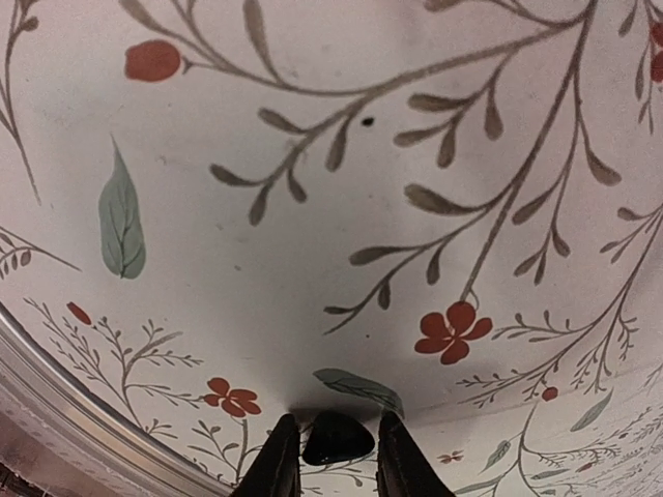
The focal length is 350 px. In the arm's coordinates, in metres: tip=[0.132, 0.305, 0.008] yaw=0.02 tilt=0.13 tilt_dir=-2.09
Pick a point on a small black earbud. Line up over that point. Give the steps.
Small black earbud: pixel (337, 438)
Where the gripper would land: (337, 426)
Error right in the image ≈ 0.000 m
Error up in the image ≈ -0.001 m
Image right, in the arm's axes = (cos(yaw), sin(yaw)) = (cos(0.02), sin(0.02)) = (1.000, 0.020)
Image up, in the arm's axes = (-sin(yaw), cos(yaw)) = (-0.020, 1.000)
Move = error right * image right + error up * image up = 0.000 * (1.000, 0.020) + (-0.001) * (-0.020, 1.000) = (0.000, -0.001) m
New position = tip + move = (0.132, 0.305) + (0.000, -0.001) = (0.132, 0.304) m
Distance to move = sqrt(0.000^2 + (-0.001)^2) = 0.001 m
Lined up already (within 0.02 m)? 0.001 < 0.02, so yes
